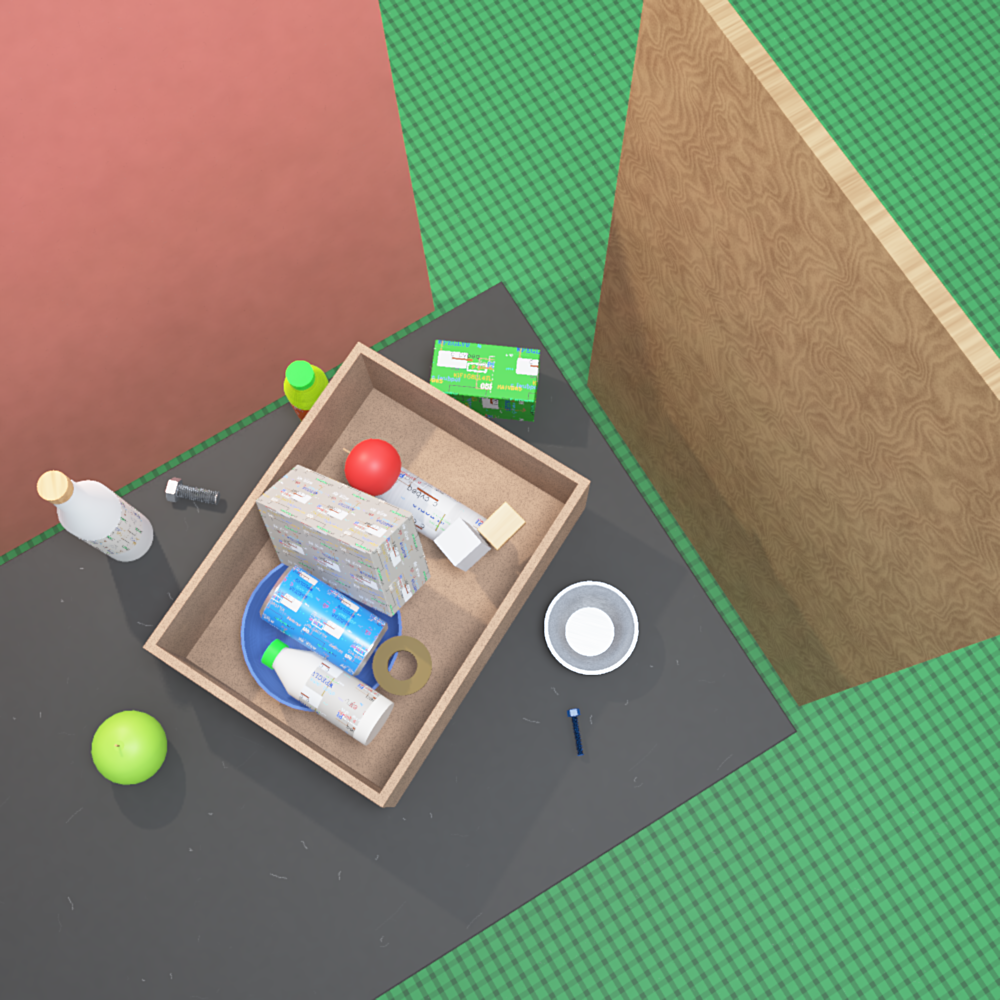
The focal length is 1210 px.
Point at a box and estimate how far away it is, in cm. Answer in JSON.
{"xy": [488, 378], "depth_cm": 136.8}
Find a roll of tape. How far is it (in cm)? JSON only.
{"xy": [387, 654], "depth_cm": 128.1}
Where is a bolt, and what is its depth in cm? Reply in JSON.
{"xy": [189, 492], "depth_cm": 140.0}
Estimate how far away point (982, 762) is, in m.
1.955
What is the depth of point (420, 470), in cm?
141.7
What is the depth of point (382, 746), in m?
1.339
